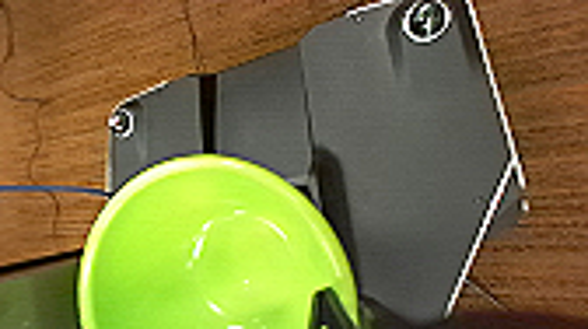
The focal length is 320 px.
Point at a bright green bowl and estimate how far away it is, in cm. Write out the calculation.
Pixel: (211, 250)
Opposite edges: (89, 241), (337, 241)
Span in pixels = 337 - 89 = 248 px
Actual span ≈ 11.1 cm
Distance from the camera = focal length · actual span / span in pixels = 320 · 11.1 / 248 = 14.3 cm
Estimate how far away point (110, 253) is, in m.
0.143
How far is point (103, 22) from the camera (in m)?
0.938
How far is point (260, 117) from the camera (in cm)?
52.7
